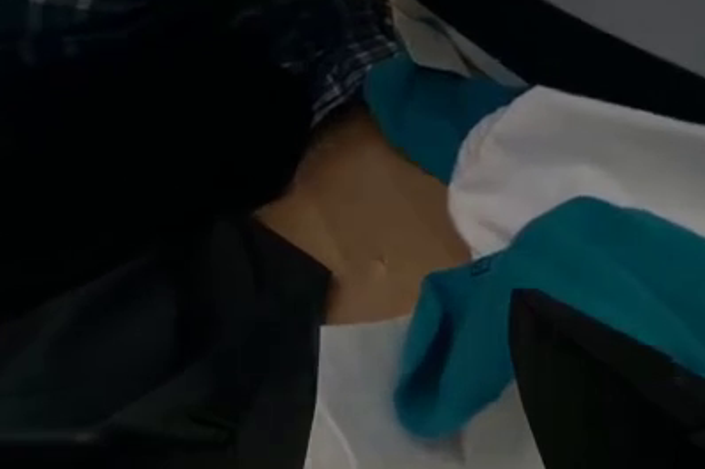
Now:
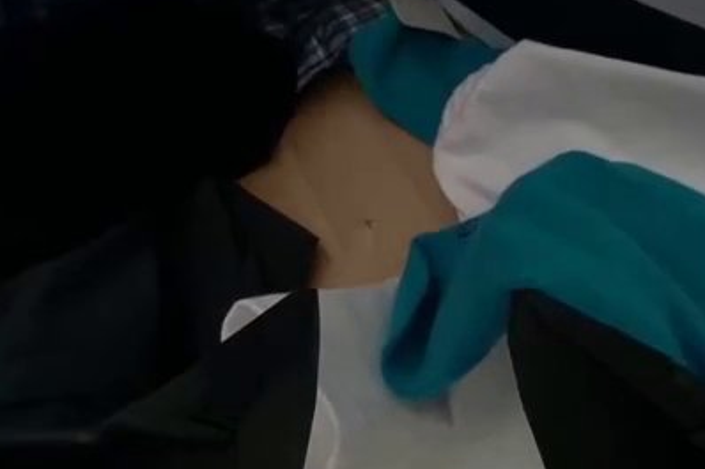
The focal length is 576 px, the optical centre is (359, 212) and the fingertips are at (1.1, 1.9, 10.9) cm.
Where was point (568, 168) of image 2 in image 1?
[579, 212]
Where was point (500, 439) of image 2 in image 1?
out of view
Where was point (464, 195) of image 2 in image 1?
[479, 234]
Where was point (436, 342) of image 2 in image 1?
[449, 381]
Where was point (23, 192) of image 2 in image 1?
[47, 224]
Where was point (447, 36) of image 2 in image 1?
[459, 75]
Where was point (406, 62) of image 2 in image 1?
[420, 101]
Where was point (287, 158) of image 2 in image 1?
[302, 194]
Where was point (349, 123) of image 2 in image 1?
[363, 161]
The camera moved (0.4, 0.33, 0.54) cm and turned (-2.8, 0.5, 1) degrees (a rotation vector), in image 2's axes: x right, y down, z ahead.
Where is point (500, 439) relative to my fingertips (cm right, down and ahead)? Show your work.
Match in image 1: out of view, so can't triangulate
Depth ≈ 17.4 cm
Right of the camera = (x - centre x) × depth / focal length = (500 - 359) × 17.4 / 576 = 4.3 cm
Down from the camera = (y - centre y) × depth / focal length = (439 - 212) × 17.4 / 576 = 6.9 cm
From the fingertips = (right, down, depth) - fingertips = (4.3, 6.9, 17.4) - (1.1, 1.9, 10.9) = (3.2, 5.0, 6.5) cm
If I closed now, would that point be between the fingertips? no
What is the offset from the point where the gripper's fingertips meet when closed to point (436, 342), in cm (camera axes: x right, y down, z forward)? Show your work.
Match in image 1: (449, 381)
Lens distortion: small, but there's too little parallax to triangulate reliably
Depth ≈ 16.8 cm
Right of the camera = (x - centre x) × depth / focal length = (436 - 359) × 16.8 / 576 = 2.2 cm
Down from the camera = (y - centre y) × depth / focal length = (342 - 212) × 16.8 / 576 = 3.8 cm
From the fingertips = (right, down, depth) - fingertips = (2.2, 3.8, 16.8) - (1.1, 1.9, 10.9) = (1.1, 1.9, 5.9) cm
If I closed now, would that point be between the fingertips? no
